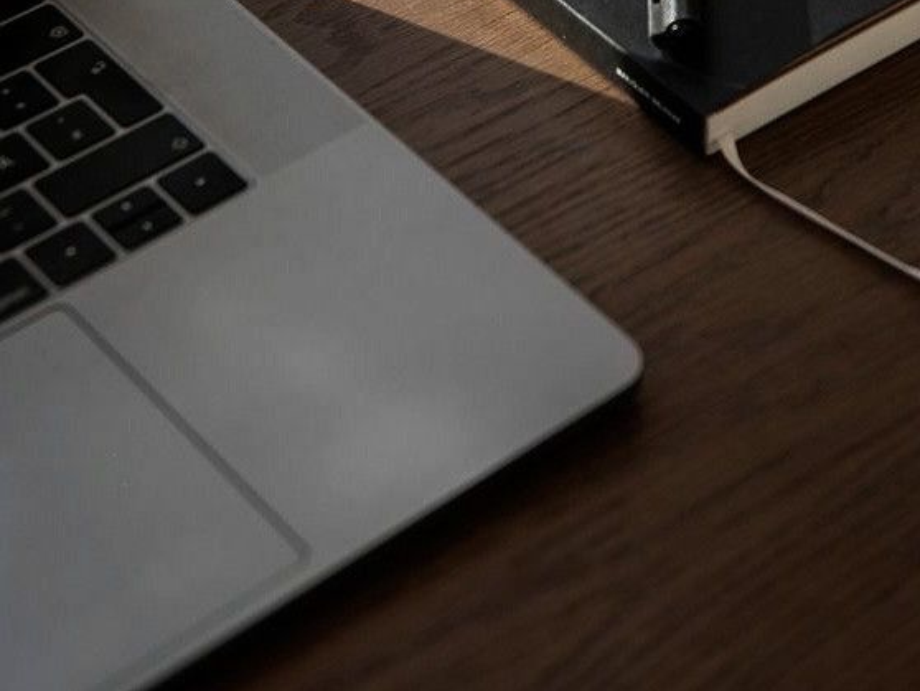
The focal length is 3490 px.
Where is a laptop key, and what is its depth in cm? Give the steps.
Pixel: (117, 165)
Opposite edges: (48, 198), (190, 131)
Span in pixels = √((190 − 48)² + (198 − 131)²) = 157 px
Real span ≈ 4.4 cm
Depth = focal length × real span ÷ span in pixels = 3490 × 4.4 ÷ 157 = 97.8 cm
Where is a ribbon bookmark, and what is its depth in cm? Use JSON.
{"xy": [820, 216], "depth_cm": 98.1}
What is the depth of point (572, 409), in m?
0.917
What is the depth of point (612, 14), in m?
1.025
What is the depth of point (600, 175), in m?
0.999
